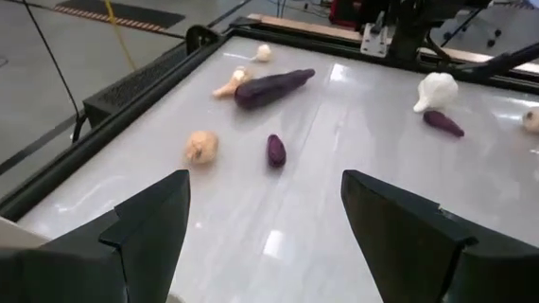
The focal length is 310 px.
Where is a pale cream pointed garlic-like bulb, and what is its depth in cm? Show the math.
Pixel: (241, 75)
Opposite edges: (219, 97), (247, 70)
Size in pixels = sqrt((247 - 219)**2 + (97 - 70)**2) = 39 px
Physical size ~ 6.3 cm
Distance from the camera = focal length * physical size / size in pixels = 310 * 6.3 / 39 = 50.1 cm
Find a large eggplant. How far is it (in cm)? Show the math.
Pixel: (262, 90)
Opposite edges: (272, 75), (278, 98)
Size in pixels = sqrt((278 - 272)**2 + (98 - 75)**2) = 24 px
Physical size ~ 3.7 cm
Distance from the camera = focal length * physical size / size in pixels = 310 * 3.7 / 24 = 47.8 cm
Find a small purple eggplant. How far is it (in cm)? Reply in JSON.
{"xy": [435, 117], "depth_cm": 45.9}
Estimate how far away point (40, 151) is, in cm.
162.2
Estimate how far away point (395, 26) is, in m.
0.591
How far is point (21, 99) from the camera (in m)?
1.987
